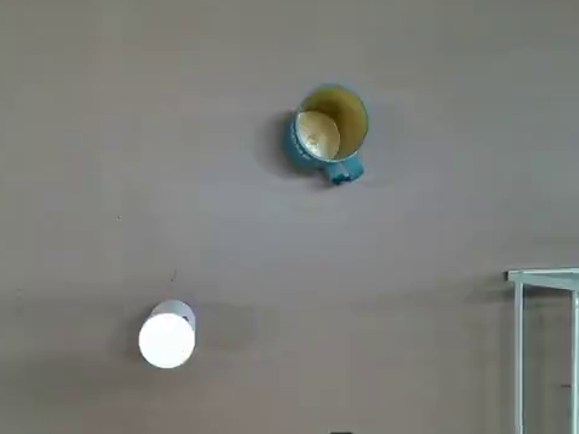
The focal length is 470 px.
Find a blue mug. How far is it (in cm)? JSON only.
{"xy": [323, 133], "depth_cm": 58.1}
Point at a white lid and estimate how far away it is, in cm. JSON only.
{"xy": [167, 340], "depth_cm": 49.1}
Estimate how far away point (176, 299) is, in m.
0.598
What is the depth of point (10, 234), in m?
0.584
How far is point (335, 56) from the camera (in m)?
0.583
